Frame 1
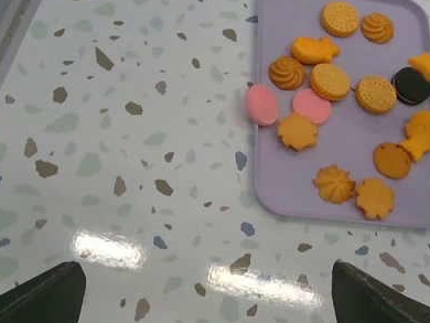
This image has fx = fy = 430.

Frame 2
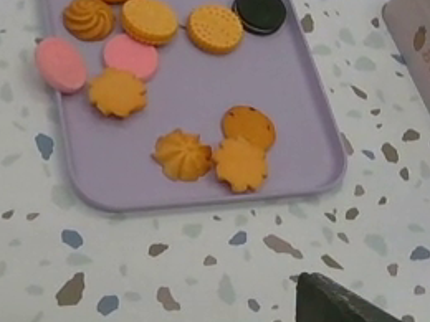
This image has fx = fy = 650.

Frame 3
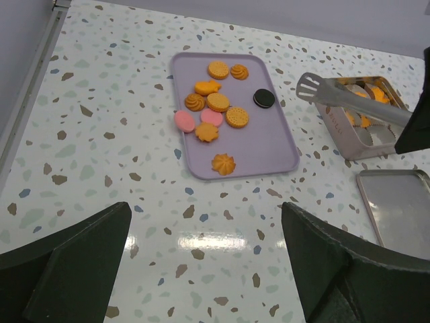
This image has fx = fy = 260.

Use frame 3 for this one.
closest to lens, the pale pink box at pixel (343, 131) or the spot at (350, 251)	spot at (350, 251)
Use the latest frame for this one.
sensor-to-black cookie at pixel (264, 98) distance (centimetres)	56.2
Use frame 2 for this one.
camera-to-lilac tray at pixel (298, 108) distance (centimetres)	54.3
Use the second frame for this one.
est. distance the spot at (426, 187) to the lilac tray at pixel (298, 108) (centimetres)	12.3
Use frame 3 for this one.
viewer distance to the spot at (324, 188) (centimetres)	50.6
